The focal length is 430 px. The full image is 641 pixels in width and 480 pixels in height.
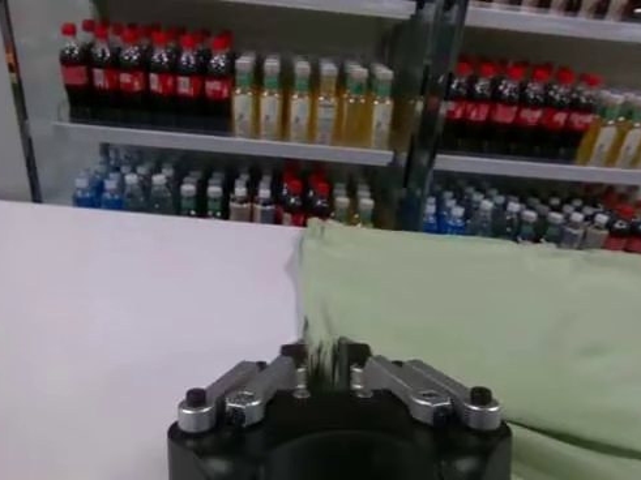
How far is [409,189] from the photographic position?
1107 mm

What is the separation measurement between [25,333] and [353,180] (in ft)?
3.713

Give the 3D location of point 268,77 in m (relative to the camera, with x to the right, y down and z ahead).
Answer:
(-0.134, -0.411, 1.082)

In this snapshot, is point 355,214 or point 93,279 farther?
point 355,214

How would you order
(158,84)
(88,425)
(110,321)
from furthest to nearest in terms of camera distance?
(158,84) > (110,321) > (88,425)

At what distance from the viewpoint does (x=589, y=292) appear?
421 millimetres

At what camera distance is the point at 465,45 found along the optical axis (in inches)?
51.48

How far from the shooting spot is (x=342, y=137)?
115.6 centimetres

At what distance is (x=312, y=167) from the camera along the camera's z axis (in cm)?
133.6

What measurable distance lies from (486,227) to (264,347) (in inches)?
42.42

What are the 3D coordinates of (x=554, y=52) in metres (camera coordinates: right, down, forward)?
(0.724, -0.581, 1.360)

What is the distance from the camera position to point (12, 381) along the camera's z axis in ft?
0.865

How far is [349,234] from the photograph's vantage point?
0.477 meters

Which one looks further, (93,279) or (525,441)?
(93,279)

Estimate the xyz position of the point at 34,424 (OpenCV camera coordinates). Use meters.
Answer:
(-0.167, 0.108, 0.239)

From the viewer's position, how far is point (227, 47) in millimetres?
1070

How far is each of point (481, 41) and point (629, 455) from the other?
1.309m

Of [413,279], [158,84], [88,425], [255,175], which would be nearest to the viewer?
[88,425]

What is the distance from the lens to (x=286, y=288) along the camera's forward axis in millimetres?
380

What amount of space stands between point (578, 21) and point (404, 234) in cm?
92.9

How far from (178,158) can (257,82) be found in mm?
390

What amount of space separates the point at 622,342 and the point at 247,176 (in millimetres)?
1078

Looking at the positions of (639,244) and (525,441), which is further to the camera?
(639,244)
